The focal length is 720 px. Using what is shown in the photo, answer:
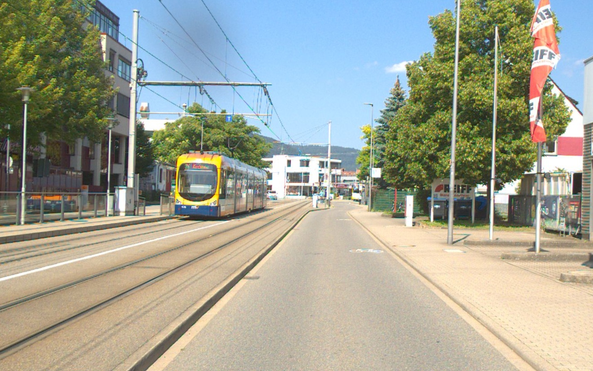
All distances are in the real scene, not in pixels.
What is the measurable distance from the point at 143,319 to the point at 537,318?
15.2 feet

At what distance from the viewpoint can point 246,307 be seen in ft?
32.2

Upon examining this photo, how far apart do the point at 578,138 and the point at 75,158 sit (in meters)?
41.9

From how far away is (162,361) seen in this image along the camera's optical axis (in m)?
6.72

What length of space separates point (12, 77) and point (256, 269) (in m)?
20.1

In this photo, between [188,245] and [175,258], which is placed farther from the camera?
[188,245]

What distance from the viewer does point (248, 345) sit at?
745 centimetres

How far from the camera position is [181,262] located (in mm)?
14486

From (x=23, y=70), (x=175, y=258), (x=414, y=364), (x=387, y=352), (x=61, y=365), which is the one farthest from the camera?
(x=23, y=70)

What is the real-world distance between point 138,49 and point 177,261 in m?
24.8

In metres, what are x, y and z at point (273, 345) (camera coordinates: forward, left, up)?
(7.37, 0.23, -1.55)

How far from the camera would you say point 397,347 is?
7.22 m

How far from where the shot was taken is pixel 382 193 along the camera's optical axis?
2540 inches

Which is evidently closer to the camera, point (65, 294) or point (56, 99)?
point (65, 294)

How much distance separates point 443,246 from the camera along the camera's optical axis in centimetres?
2144

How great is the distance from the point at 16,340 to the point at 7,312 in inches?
67.9

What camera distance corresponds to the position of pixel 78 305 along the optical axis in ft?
29.2

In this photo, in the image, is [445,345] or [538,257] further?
[538,257]

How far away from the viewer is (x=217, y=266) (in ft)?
46.0

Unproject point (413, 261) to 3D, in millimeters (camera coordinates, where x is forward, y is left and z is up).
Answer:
(16246, -2650, -1639)

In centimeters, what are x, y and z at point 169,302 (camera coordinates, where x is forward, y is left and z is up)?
(932, 162, -142)

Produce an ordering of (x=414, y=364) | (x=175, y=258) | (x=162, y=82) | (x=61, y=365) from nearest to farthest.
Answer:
(x=61, y=365), (x=414, y=364), (x=175, y=258), (x=162, y=82)

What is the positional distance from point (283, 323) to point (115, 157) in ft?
240
